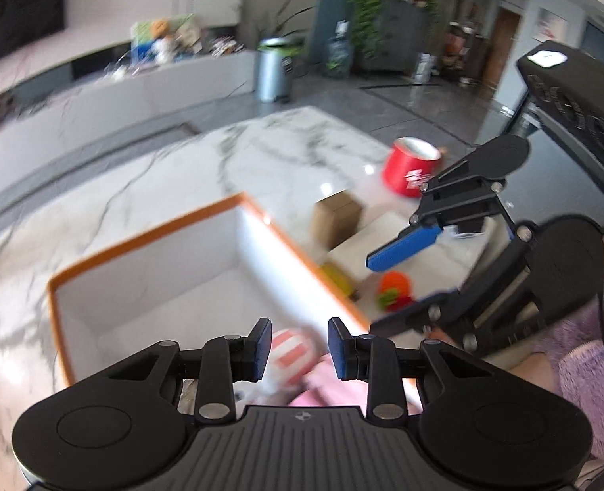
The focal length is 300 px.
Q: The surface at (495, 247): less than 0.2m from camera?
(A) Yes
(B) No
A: (B) No
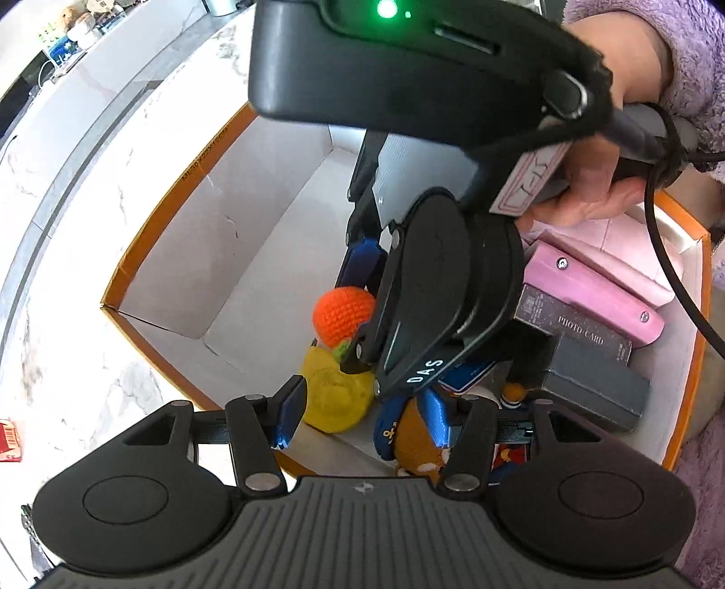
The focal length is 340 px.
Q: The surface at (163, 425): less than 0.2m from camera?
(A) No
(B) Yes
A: (B) Yes
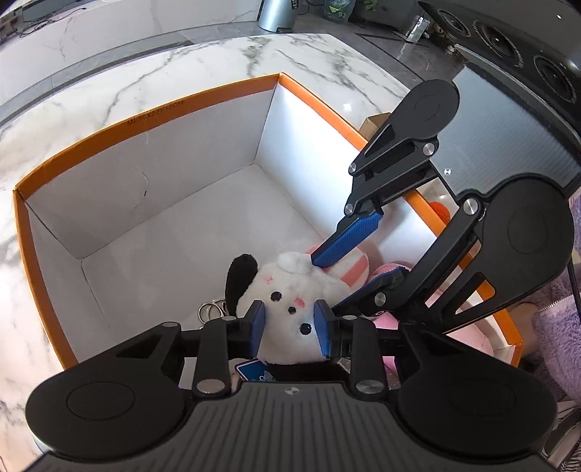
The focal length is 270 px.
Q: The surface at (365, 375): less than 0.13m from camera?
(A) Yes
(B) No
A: (A) Yes
